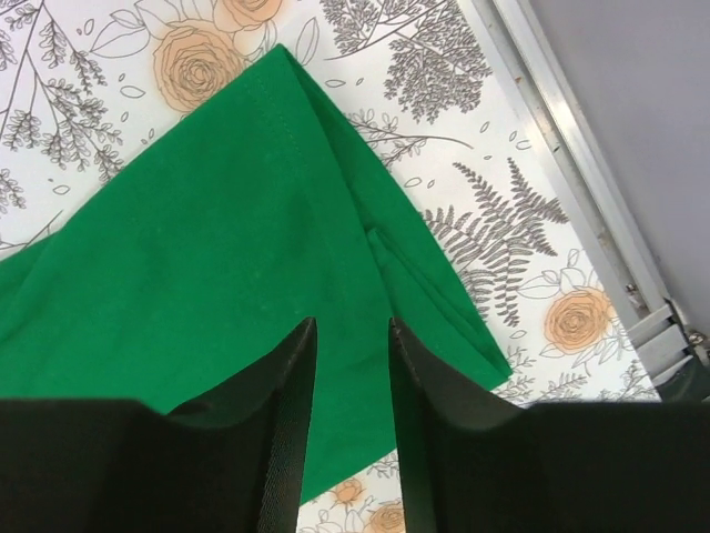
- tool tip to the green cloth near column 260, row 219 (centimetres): 8.5
